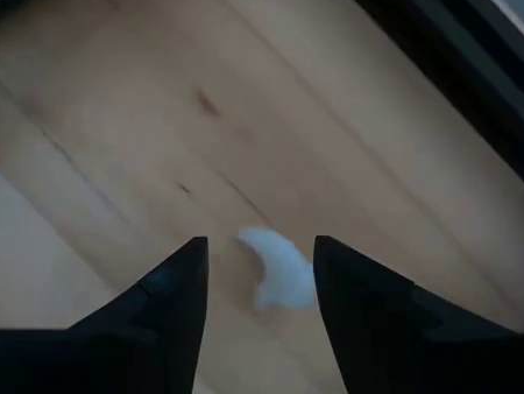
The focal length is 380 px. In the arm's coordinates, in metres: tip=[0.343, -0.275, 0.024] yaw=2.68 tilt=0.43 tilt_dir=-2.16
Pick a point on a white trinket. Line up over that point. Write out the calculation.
White trinket: at (277, 271)
Spot straight below the gripper: (250, 243)
Gap right in the image ≈ 0.009 m
Gap up in the image ≈ -0.010 m
Image right, in the arm's axes = (cos(yaw), sin(yaw)) = (cos(2.68), sin(2.68)) = (-0.895, 0.445)
Image up, in the arm's axes = (-sin(yaw), cos(yaw)) = (-0.445, -0.895)
Move = gap right · image right + gap up · image up = 0.009 · (-0.895, 0.445) + (-0.010) · (-0.445, -0.895) = (-0.004, 0.013) m
Target = tip + move = (0.343, -0.275) + (-0.004, 0.013) = (0.339, -0.262) m
Length of the move = √((-0.004)² + 0.013²) = 0.014 m
Lined up before moving (within 0.02 m)? 0.014 < 0.02, so yes
